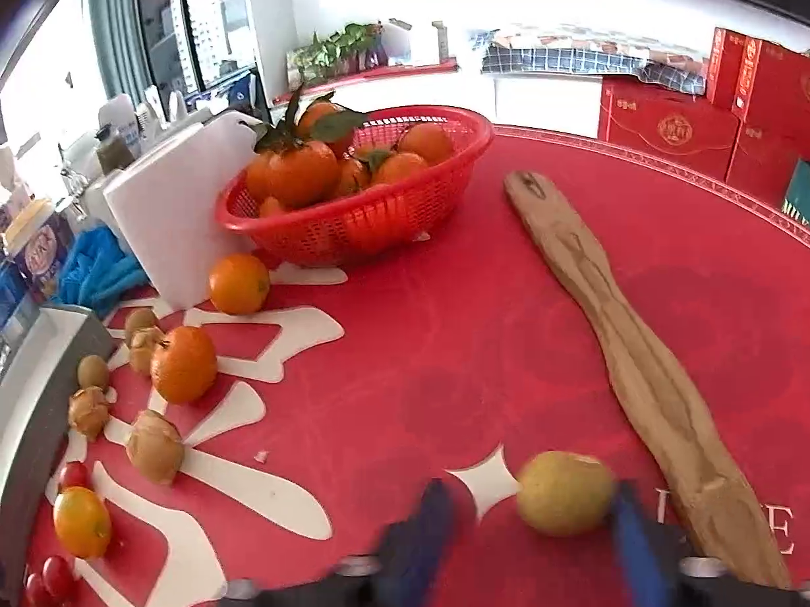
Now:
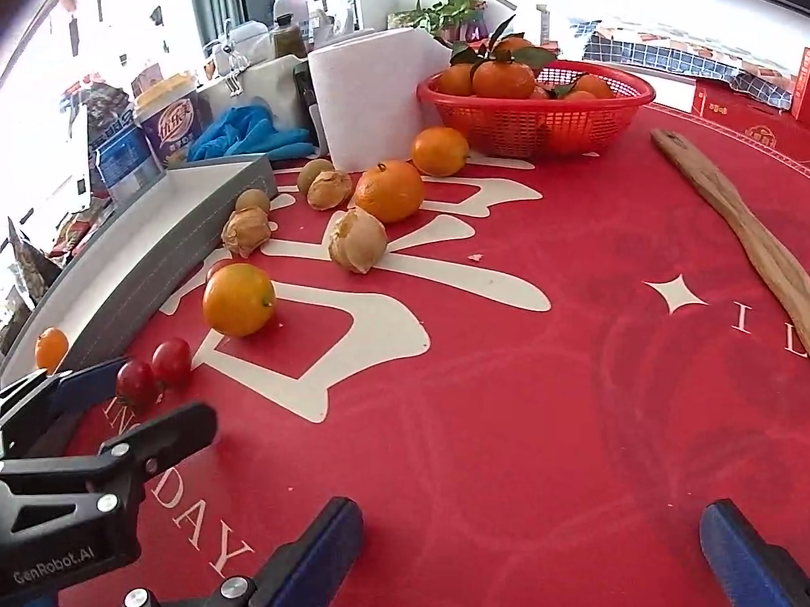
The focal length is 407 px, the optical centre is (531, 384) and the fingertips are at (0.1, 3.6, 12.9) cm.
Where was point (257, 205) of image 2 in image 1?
[90, 382]
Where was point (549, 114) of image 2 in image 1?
[346, 216]
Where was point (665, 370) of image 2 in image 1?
out of view
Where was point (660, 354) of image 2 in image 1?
[453, 601]
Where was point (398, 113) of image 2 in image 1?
[208, 230]
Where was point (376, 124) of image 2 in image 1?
[186, 252]
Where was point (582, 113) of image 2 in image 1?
[392, 198]
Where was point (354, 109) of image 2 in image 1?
[162, 240]
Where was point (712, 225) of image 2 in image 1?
[558, 332]
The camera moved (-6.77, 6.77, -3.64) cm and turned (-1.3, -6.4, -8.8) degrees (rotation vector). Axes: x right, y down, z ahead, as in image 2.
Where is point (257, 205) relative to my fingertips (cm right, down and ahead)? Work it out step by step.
In image 1: (90, 382)
Lens distortion: too large to triangulate
Depth ≈ 19.7 cm
Right of the camera ≈ -17.4 cm
Down from the camera ≈ -11.4 cm
Offset = (right, down, depth) - fingertips = (-17.4, -11.4, 19.7) - (0.1, 3.6, 12.9) = (-17.5, -15.0, 6.8) cm
Between the fingers? no
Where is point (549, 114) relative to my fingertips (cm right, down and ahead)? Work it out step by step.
In image 1: (346, 216)
Lens distortion: too large to triangulate
Depth ≈ 19.9 cm
Right of the camera ≈ 1.1 cm
Down from the camera ≈ -15.7 cm
Offset = (right, down, depth) - fingertips = (1.1, -15.7, 19.9) - (0.1, 3.6, 12.9) = (1.0, -19.3, 7.0) cm
Between the fingers? no
